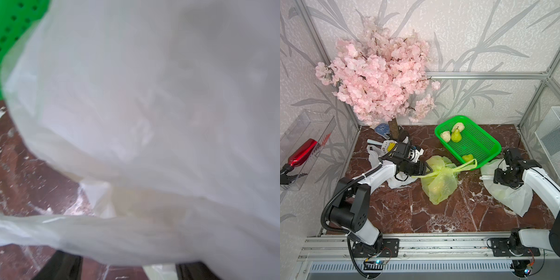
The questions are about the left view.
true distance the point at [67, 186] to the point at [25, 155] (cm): 6.2
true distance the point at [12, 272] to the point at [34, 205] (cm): 10.8
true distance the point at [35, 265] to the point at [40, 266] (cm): 0.7
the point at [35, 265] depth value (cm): 20.4
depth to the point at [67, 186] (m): 0.184
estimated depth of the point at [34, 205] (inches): 7.4
